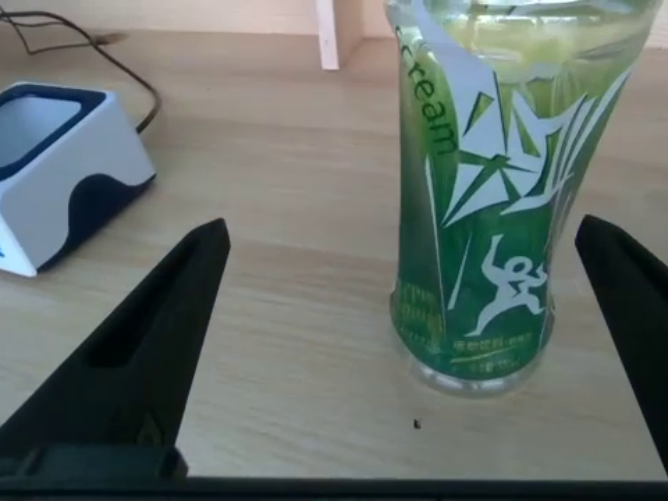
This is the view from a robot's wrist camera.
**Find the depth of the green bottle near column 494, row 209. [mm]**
approx. 117 millimetres

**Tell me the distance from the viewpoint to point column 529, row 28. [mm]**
approx. 83 millimetres

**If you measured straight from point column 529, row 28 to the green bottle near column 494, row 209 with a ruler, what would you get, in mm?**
approx. 47 millimetres

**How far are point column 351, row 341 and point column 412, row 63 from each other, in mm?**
approx. 155 millimetres

